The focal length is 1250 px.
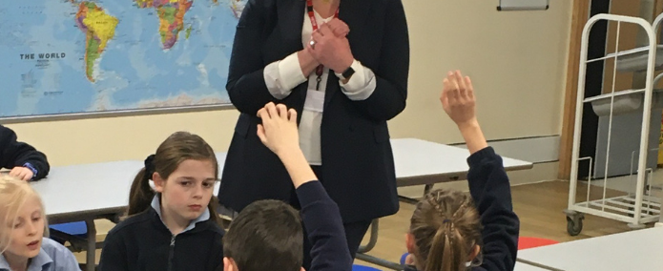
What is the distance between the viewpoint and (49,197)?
444cm

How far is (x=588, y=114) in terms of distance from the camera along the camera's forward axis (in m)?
8.71

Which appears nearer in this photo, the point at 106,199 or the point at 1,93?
the point at 106,199

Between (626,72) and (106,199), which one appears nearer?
(106,199)

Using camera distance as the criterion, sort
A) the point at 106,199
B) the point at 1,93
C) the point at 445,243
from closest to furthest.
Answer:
the point at 445,243 < the point at 106,199 < the point at 1,93

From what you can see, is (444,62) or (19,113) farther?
(444,62)

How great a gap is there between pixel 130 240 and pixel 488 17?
5.23 meters

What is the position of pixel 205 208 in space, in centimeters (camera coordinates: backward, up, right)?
(-341, -20, -34)

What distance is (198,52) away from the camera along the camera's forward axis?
6916 mm

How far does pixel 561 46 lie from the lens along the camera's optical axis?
870 cm

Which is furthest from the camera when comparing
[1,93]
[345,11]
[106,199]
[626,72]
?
[626,72]

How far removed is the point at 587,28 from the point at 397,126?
1.44 metres

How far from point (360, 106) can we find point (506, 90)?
5.22 m

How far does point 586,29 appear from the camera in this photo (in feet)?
22.2

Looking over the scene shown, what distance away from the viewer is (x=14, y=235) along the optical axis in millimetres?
2965

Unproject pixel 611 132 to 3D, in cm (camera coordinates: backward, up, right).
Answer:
(-790, 2, 175)

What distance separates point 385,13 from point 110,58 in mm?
3484

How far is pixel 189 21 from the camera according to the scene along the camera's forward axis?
6849mm

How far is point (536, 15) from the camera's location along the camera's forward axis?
27.8 ft

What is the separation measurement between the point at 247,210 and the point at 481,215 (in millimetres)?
635

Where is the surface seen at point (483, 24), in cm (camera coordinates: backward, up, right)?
(-821, 72, 99)

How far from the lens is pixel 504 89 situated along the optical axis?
840 cm

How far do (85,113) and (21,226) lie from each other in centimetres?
359
